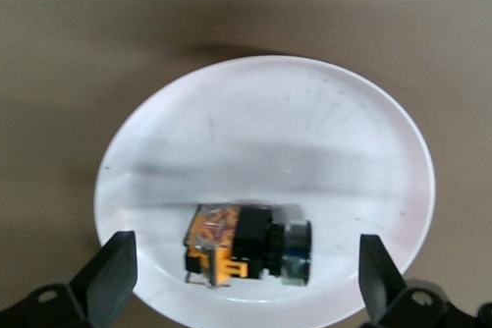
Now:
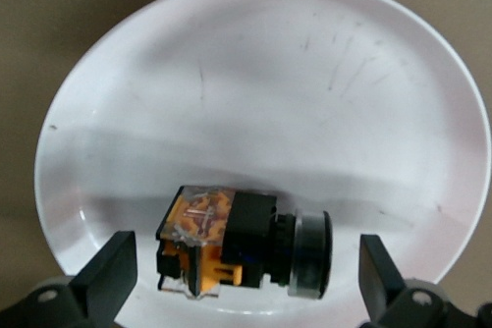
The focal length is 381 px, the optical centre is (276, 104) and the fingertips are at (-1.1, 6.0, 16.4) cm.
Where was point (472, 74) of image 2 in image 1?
[411, 116]
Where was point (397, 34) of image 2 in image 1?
[355, 86]
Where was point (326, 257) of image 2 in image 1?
[307, 255]
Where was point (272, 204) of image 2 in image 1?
[268, 216]
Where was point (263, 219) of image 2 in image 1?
[261, 228]
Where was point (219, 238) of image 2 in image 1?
[229, 243]
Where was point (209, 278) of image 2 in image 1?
[222, 273]
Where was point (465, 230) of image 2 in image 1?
[422, 230]
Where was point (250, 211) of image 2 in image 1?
[251, 222]
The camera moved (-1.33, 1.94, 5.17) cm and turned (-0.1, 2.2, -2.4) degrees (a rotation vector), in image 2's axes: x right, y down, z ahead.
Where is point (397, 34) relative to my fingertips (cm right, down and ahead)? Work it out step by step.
In image 1: (355, 86)
Lens distortion: small
Without the rotation = (355, 86) rotated by (0.1, -2.2, 2.4) degrees = (341, 88)
Shift in x = 341 - 397 = -56 px
Pixels from centre = 341 - 276 = 65 px
Depth = (focal length * move right - pixels from centre * move ahead) / shift = (381 * (-1.33) - 65 * 5.17) / (-56) = (-506.73 - 336.05) / (-56) = -842.78 / (-56) = 15.0 cm
Right of the camera = (x - centre x) * depth / focal length = (397 - 276) * 15.0 / 381 = 4.8 cm
Down from the camera = (y - centre y) * depth / focal length = (34 - 104) * 15.0 / 381 = -2.8 cm
Offset = (right, down, depth) - fingertips = (4.8, -2.8, 15.0) - (-1.1, 6.0, 16.4) = (5.9, -8.8, -1.4) cm
Is that point where the fingertips would close? no
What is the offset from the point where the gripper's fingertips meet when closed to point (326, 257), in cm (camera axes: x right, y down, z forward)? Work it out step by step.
In image 1: (307, 255)
Lens distortion: small
Without the rotation = (307, 255) rotated by (0.1, -2.2, 2.4) degrees = (286, 255)
Shift in x = 286 - 326 = -40 px
Pixels from centre = 286 - 276 = 10 px
Depth = (focal length * move right - pixels from centre * move ahead) / shift = (381 * (-1.33) - 10 * 5.17) / (-40) = (-506.73 - 51.7) / (-40) = -558.43 / (-40) = 14.0 cm
Right of the camera = (x - centre x) * depth / focal length = (326 - 276) * 14.0 / 381 = 1.8 cm
Down from the camera = (y - centre y) * depth / focal length = (257 - 104) * 14.0 / 381 = 5.6 cm
Offset = (right, down, depth) - fingertips = (1.8, 5.6, 14.0) - (-1.1, 6.0, 16.4) = (2.9, -0.4, -2.4) cm
Is that point where the fingertips would close? maybe
